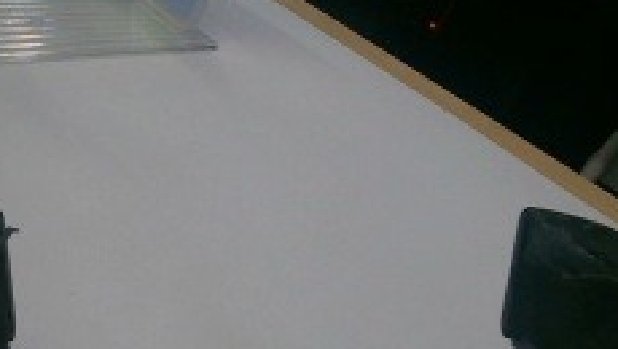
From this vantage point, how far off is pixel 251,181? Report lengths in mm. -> ~315 millimetres
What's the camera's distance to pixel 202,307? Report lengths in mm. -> ~230 millimetres
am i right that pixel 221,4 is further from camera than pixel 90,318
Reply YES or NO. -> YES
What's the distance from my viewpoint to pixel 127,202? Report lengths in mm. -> ~262 millimetres
